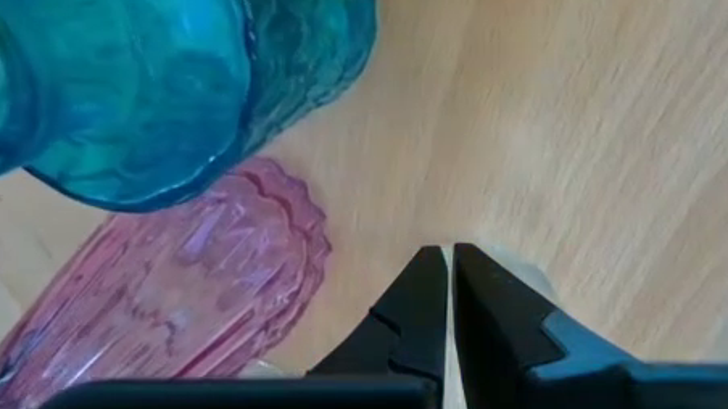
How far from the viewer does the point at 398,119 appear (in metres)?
0.167

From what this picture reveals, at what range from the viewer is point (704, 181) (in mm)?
149

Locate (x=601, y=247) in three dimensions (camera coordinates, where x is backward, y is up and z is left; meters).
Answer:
(-0.166, -0.014, -0.077)

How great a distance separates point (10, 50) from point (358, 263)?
13.8 centimetres

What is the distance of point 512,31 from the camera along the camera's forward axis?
0.483 ft

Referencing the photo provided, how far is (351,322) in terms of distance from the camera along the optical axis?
0.204 metres

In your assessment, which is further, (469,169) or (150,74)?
(469,169)

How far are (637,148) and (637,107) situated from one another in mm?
13

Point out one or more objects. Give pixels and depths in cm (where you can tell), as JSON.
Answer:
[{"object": "teal vase", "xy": [115, 34], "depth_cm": 7.8}, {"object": "pink vase", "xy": [179, 322]}]

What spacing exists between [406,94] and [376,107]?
0.011 meters

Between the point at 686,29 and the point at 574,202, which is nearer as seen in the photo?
the point at 686,29

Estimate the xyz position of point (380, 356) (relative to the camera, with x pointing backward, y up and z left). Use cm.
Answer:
(-6.2, -1.8, -0.2)

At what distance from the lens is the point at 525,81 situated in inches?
5.98

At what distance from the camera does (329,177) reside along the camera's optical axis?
0.597 feet

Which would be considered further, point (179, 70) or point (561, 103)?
point (561, 103)

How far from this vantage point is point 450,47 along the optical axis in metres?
0.154

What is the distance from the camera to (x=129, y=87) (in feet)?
0.266
